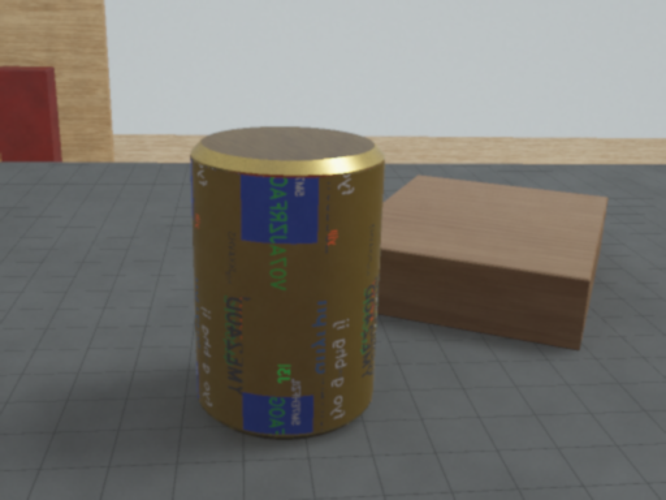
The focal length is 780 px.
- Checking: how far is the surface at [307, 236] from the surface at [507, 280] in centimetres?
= 15.0
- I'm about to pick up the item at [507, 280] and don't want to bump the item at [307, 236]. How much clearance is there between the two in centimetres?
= 6.2
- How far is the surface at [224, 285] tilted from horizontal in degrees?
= 90
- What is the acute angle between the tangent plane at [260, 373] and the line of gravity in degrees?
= 0
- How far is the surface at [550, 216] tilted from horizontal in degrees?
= 0
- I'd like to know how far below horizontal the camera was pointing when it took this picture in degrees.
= 19
